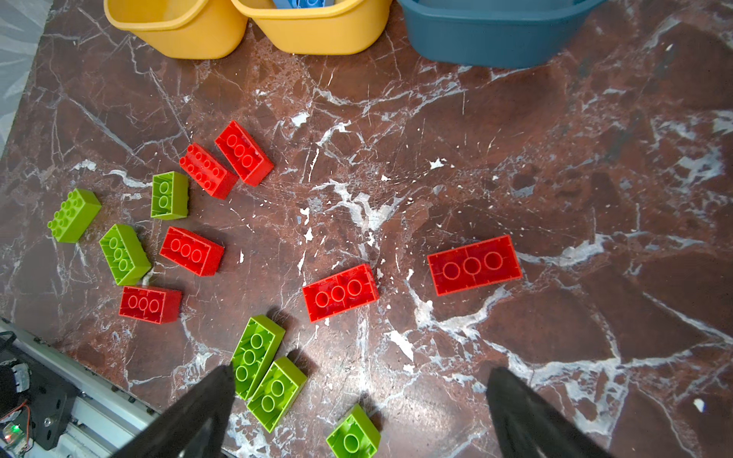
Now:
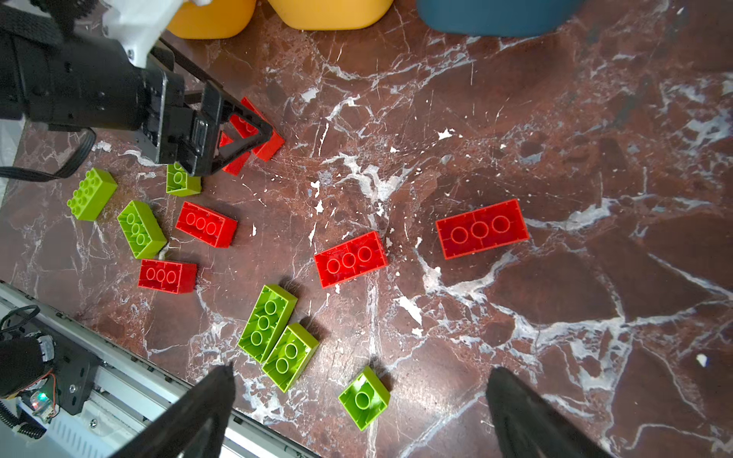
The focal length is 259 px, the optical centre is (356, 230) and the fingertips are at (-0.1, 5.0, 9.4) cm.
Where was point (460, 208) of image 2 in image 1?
[452, 240]
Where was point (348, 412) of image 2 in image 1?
[336, 454]
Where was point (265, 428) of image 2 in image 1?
out of view
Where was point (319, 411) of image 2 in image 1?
[306, 451]
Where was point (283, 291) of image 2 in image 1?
[270, 323]
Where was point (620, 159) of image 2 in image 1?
[612, 194]
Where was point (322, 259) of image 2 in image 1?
[310, 291]
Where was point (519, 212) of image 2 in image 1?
[512, 248]
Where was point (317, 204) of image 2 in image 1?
[306, 232]
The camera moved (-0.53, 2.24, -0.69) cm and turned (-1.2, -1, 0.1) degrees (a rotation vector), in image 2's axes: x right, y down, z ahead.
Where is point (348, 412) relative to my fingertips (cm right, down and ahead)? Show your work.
Same point in image 1: (336, 454)
Lens distortion: small
With the camera's turn undone = (336, 454) rotated by (1.2, 1, -0.1) degrees = (341, 444)
Parallax in y = 444 − 412 = 32 px
Pixels from centre = 444 − 230 = 214 px
Depth = (focal length × move down − pixels from centre × move ahead) ÷ parallax = (259 × 2.24 − 214 × (-0.69)) ÷ 32 = (580.16 − (-147.66)) ÷ 32 = 727.82 ÷ 32 = 22.7 cm
Right of the camera ≈ -0.7 cm
Down from the camera ≈ 14.9 cm
From the fingertips = (right, down, depth) − fingertips = (-0.7, 14.9, 22.7) − (-0.1, 5.0, 9.4) = (-0.6, 9.9, 13.3) cm
Would closing now pinch that exact spot? no
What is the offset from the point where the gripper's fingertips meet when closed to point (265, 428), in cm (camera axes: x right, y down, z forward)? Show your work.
Same point in image 1: out of view, so can't triangulate
Depth by eye ≈ 27.1 cm
Right of the camera ≈ -9.5 cm
Down from the camera ≈ 19.4 cm
From the fingertips = (right, down, depth) − fingertips = (-9.5, 19.4, 27.1) − (-0.1, 5.0, 9.4) = (-9.4, 14.4, 17.7) cm
Would closing now pinch that exact spot? no
